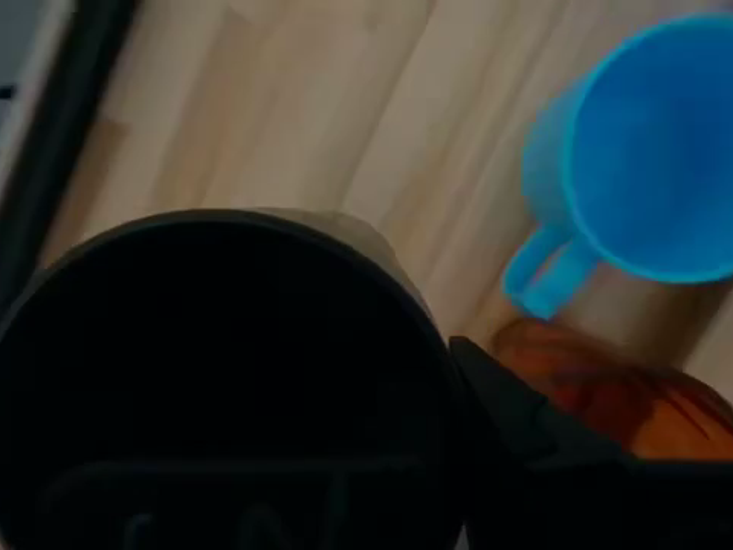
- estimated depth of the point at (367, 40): 24.0 centimeters
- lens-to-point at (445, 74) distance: 23.9 centimeters
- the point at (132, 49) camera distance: 25.3 centimeters
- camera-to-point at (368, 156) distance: 25.0 centimeters
